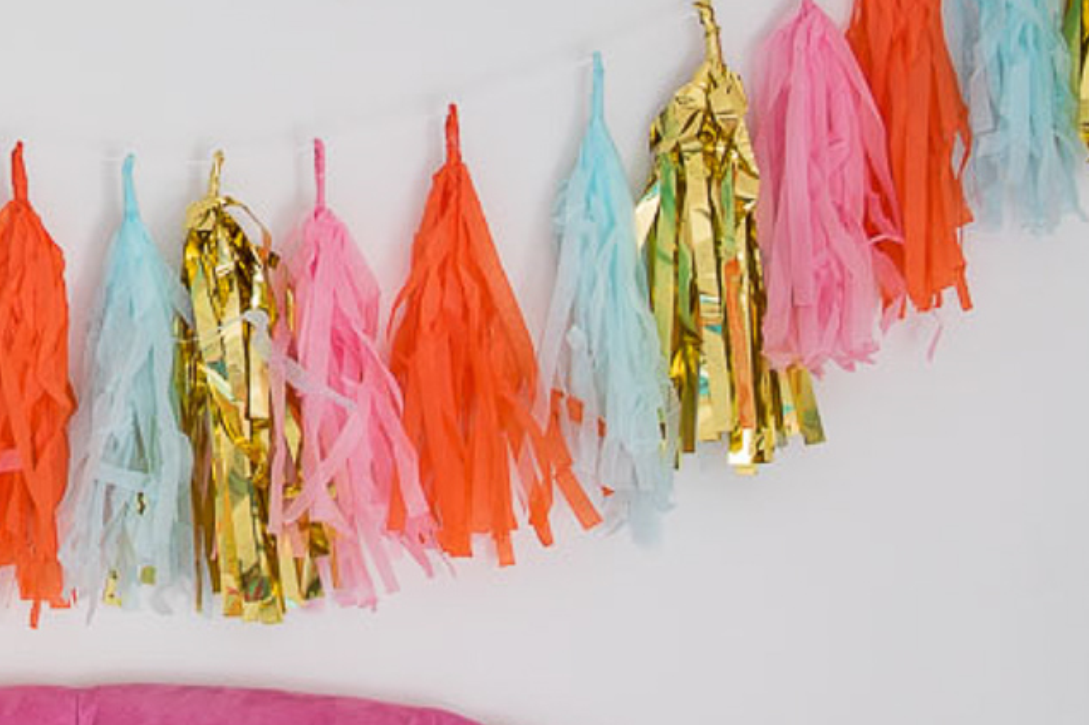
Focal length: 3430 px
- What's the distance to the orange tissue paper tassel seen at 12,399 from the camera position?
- The camera is 251.8 centimetres from the orange tissue paper tassel seen at 12,399.
